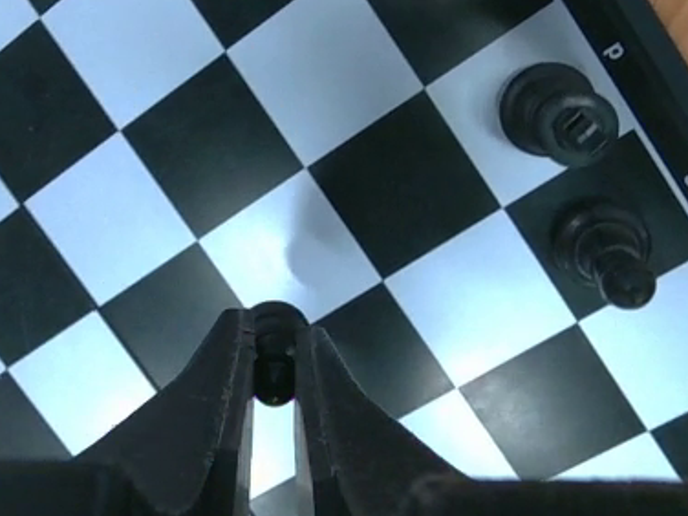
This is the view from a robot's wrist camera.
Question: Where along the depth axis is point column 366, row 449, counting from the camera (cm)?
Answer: Point column 366, row 449 sits about 8.4 cm away.

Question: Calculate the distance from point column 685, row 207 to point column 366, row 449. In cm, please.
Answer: It's about 11.9 cm.

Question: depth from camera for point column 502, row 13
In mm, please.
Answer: Estimated at 166 mm.

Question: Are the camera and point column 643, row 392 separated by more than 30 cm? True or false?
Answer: False.

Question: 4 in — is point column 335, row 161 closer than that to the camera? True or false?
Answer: False.

